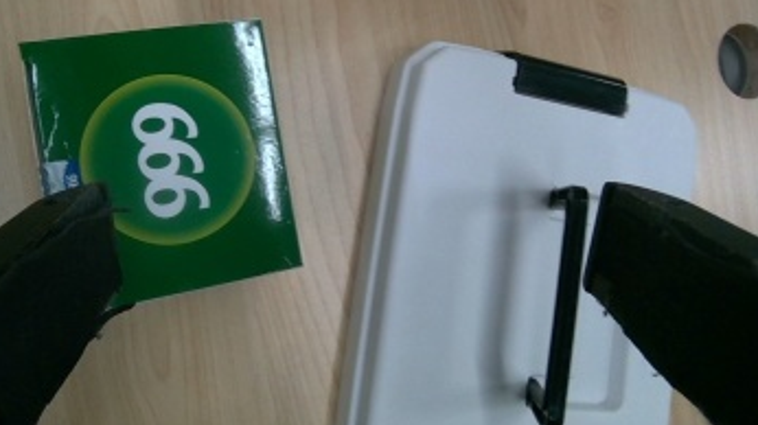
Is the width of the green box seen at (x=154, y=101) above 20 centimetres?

No.

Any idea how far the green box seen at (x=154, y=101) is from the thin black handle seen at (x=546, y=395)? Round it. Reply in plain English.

roughly 19 centimetres

